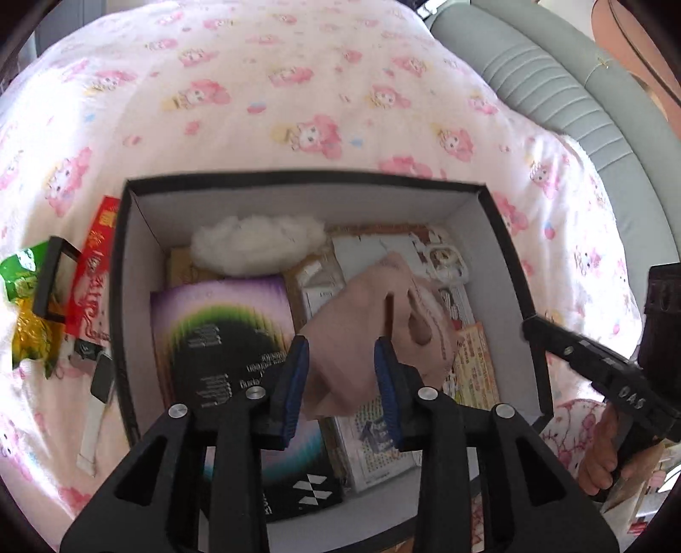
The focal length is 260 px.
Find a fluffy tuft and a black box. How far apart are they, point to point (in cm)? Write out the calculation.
Fluffy tuft: at (255, 244), depth ≈ 16.5 cm
Black box: at (506, 241), depth ≈ 19.1 cm
Gap in the image plane ≈ 20.1 cm
Depth gap = 19.1 - 16.5 = 2.6 cm
Total distance = sqrt(gap in the image plane^2 + depth gap^2) = sqrt(20.1^2 + 2.6^2) = 20.3 cm
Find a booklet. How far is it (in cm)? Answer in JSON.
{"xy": [221, 336], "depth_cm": 14.5}
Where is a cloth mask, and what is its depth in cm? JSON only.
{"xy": [362, 332], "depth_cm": 14.6}
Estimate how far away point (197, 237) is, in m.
0.164
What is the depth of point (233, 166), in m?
0.227
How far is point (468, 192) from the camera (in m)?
0.209
